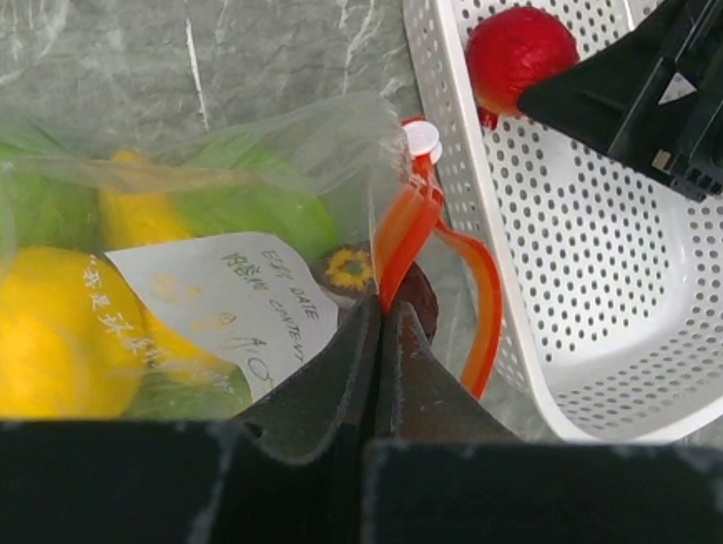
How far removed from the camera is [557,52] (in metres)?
0.366

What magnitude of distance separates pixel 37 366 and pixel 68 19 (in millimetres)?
192

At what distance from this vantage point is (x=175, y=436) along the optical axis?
0.115 feet

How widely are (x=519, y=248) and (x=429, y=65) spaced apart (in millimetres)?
140

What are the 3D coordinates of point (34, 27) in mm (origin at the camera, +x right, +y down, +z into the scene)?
(-163, -122, 330)

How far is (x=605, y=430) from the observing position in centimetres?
38.1

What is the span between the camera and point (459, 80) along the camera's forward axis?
322 mm

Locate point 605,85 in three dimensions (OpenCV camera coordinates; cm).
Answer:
(12.5, -9.6, 32.0)

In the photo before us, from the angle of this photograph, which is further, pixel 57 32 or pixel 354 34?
pixel 354 34

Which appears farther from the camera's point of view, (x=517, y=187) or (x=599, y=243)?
(x=599, y=243)

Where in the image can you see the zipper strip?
[401,225]

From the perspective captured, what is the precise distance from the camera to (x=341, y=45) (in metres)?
0.389

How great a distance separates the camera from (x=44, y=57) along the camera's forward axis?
332mm

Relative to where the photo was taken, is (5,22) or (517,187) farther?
(517,187)

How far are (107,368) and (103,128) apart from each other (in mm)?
147

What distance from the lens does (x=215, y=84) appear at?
36.3 cm

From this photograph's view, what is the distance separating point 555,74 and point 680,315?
9.69 inches

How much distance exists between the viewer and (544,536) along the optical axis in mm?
30
